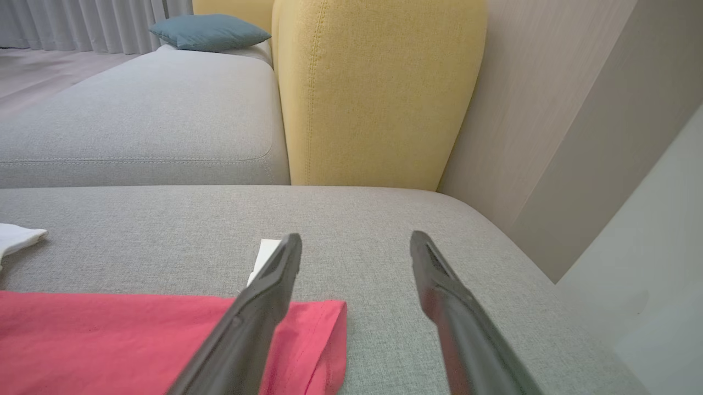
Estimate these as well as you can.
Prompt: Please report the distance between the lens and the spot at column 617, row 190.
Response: about 44.2 centimeters

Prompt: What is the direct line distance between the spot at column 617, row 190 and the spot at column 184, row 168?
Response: about 74.2 centimeters

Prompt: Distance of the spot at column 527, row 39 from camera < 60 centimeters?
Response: yes

